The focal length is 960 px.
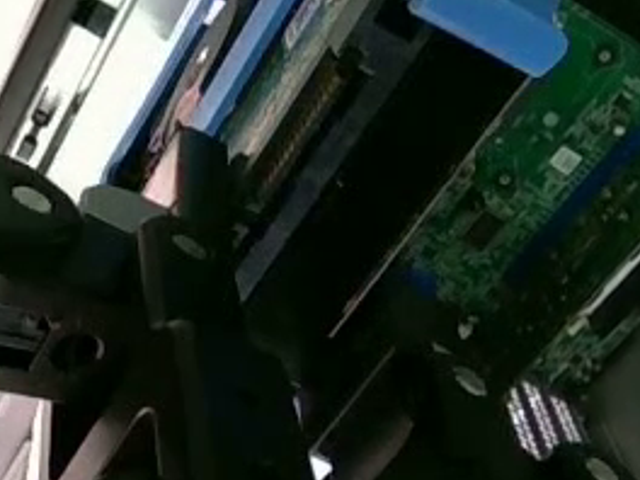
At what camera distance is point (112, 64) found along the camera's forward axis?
0.314 m

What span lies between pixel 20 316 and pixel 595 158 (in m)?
0.436

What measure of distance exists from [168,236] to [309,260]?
0.029m

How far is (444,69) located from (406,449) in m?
0.050

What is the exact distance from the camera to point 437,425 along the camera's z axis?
0.368ft

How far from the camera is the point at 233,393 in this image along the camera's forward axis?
9.0 cm

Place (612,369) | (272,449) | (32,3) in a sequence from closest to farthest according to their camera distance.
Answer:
(272,449), (32,3), (612,369)

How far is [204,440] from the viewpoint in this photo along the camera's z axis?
0.269 ft

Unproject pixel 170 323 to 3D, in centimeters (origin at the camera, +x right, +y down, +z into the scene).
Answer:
(-1.5, 0.9, 9.6)

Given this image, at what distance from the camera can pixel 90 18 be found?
0.300 metres

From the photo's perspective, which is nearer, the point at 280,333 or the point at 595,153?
the point at 280,333

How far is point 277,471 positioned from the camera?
8.4 cm

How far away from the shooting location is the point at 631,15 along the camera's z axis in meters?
0.464

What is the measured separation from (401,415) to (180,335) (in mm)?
39

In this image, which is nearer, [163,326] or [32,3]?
[163,326]

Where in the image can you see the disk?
(294,59)

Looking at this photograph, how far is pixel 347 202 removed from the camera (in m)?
0.135

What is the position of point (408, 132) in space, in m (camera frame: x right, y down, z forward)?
(0.012, -0.014, 0.133)
